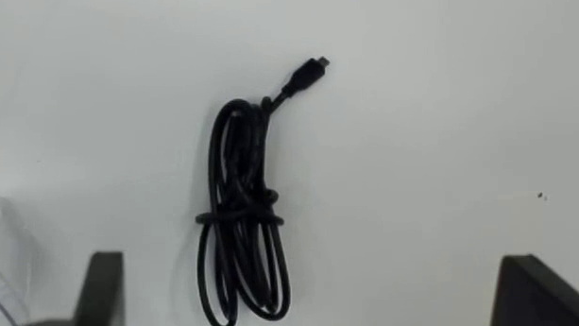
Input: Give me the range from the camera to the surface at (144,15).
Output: ~389 millimetres.
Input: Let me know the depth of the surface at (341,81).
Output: ~425 millimetres.
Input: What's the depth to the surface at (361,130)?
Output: ~435 millimetres.
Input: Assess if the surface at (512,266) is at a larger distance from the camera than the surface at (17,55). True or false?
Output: False.
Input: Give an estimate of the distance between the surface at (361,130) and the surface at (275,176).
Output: ~59 millimetres.
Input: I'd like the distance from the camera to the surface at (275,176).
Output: ~429 millimetres.
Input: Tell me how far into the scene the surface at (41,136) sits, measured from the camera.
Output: ~389 millimetres.
